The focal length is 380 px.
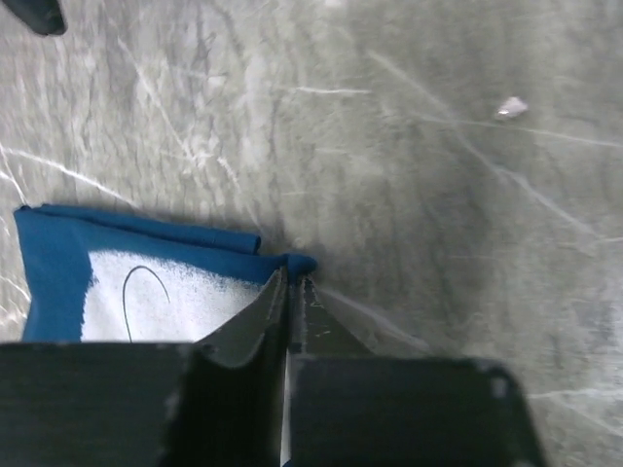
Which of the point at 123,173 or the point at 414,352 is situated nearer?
the point at 414,352

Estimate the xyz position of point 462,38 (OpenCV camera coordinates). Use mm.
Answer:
(50, -65, 124)

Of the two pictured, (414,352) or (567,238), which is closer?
(567,238)

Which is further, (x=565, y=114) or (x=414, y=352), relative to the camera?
(x=414, y=352)

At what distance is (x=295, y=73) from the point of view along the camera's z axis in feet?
0.51

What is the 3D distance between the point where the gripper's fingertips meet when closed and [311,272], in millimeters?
8

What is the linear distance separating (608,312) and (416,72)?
9.5 cm

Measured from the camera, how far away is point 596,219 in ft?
0.35

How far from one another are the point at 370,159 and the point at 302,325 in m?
0.07

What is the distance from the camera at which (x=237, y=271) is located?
15.2 centimetres

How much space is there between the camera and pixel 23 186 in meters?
0.27

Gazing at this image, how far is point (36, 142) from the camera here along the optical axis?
262 mm

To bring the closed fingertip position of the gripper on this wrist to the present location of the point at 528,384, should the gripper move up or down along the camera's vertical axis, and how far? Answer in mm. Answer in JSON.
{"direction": "down", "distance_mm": 28}

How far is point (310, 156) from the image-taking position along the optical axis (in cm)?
15.3

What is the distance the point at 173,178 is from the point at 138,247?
0.04 meters

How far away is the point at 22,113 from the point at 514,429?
0.34 meters

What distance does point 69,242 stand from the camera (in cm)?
20.5

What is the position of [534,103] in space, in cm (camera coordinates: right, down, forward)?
(6.8, -4.0, 11.4)

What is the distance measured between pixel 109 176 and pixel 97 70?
65 mm

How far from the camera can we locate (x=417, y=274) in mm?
133

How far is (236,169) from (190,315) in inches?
2.66

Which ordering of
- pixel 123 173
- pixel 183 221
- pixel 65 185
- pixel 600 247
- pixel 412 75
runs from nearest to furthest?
pixel 600 247, pixel 412 75, pixel 183 221, pixel 123 173, pixel 65 185

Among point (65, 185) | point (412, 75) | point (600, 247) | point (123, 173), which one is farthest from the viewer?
point (65, 185)

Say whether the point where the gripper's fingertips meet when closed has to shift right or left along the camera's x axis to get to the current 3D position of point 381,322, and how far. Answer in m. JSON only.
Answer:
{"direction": "right", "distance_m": 0.032}

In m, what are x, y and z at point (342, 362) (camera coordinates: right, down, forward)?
(0.003, 0.011, 0.033)

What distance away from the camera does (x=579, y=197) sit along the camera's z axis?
0.358 ft

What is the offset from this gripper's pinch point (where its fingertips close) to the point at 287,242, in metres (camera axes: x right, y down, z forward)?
(-0.003, -0.015, 0.010)
